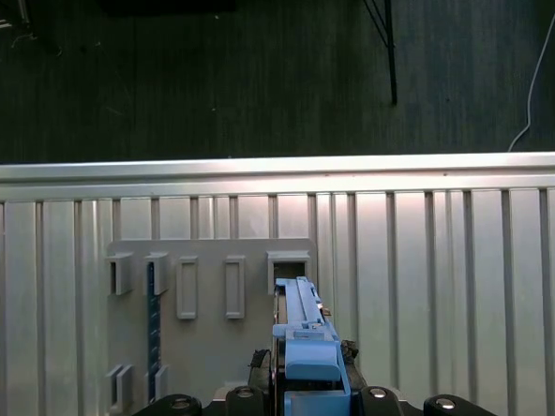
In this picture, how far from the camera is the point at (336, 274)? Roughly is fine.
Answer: 0.37 meters
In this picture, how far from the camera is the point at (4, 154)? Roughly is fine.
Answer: 1.19 meters
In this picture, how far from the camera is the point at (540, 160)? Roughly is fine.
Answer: 0.38 meters
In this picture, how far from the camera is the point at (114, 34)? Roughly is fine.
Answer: 1.20 meters
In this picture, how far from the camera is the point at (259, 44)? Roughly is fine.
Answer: 1.20 meters
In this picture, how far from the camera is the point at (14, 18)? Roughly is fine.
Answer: 1.02 meters
